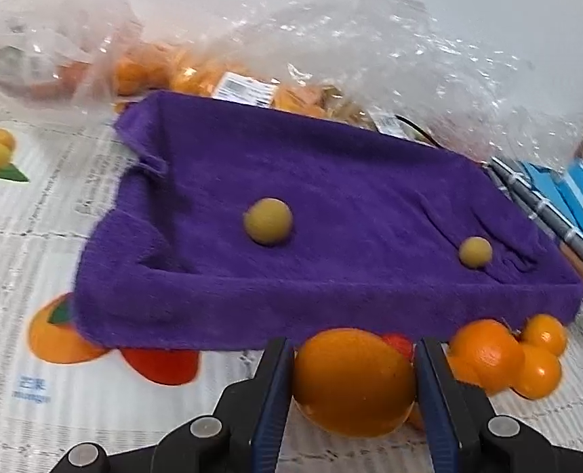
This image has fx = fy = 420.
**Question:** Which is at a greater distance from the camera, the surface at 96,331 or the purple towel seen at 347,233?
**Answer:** the purple towel seen at 347,233

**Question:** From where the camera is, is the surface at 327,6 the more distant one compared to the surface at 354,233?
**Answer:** yes

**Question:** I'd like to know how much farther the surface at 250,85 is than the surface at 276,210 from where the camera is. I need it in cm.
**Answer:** approx. 15.7 centimetres

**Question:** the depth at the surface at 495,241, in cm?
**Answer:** approx. 34.6 centimetres

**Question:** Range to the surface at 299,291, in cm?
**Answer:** approx. 18.1 centimetres

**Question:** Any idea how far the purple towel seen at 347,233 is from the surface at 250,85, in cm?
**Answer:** approx. 20.5 centimetres

